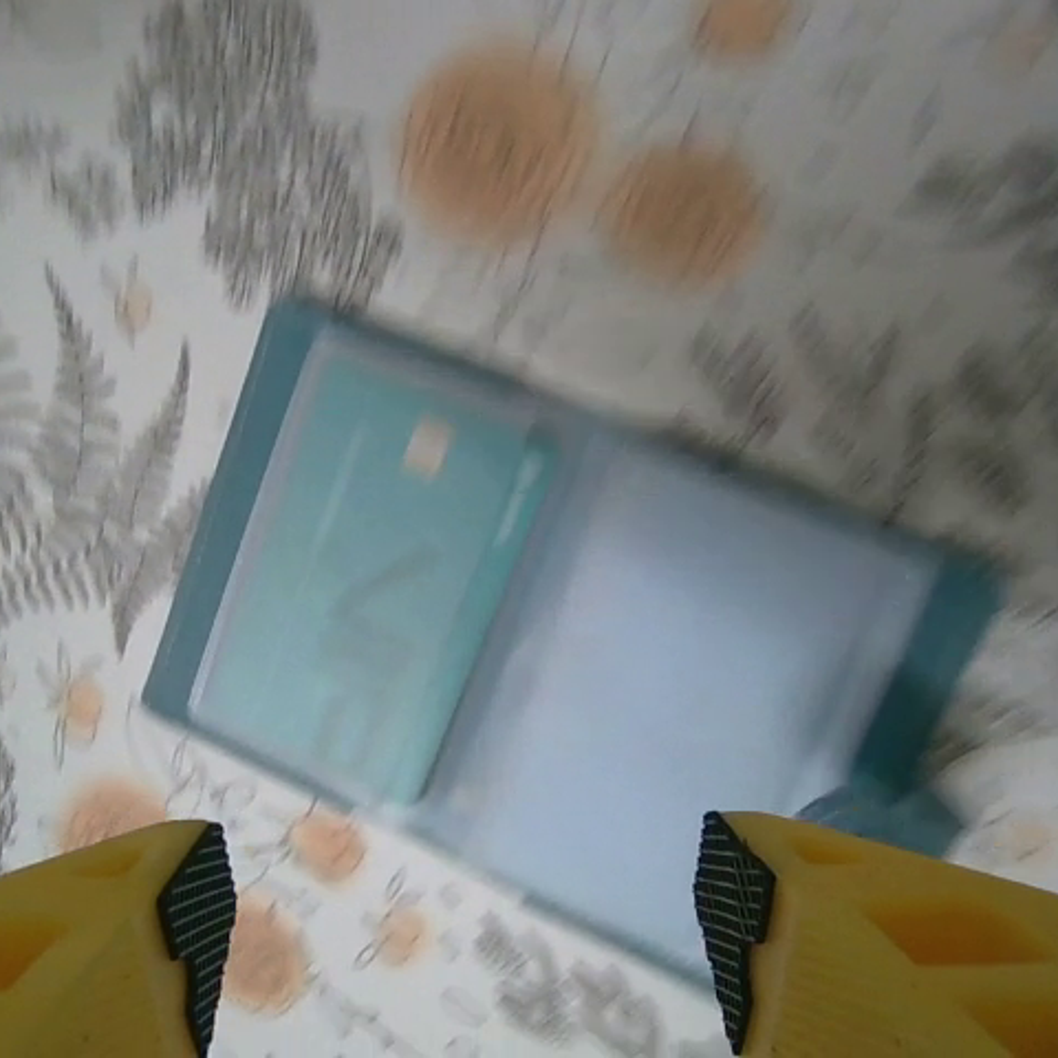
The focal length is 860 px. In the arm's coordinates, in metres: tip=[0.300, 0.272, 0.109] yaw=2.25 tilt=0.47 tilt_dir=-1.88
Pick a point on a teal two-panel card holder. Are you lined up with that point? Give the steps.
Teal two-panel card holder: at (527, 633)
Where the gripper would land: (572, 679)
Offset right in the image ≈ -0.008 m
Offset up in the image ≈ 0.009 m
Image right, in the arm's axes = (cos(yaw), sin(yaw)) = (cos(2.25), sin(2.25)) = (-0.628, 0.778)
Image up, in the arm's axes = (-sin(yaw), cos(yaw)) = (-0.778, -0.628)
Move = offset right × image right + offset up × image up = -0.008 × (-0.628, 0.778) + 0.009 × (-0.778, -0.628) = (-0.002, -0.012) m
Goal = tip + move = (0.300, 0.272) + (-0.002, -0.012) = (0.298, 0.260) m
Length of the move = √((-0.002)² + (-0.012)²) = 0.012 m
Lined up (within 0.02 m)? 0.012 < 0.02, so yes
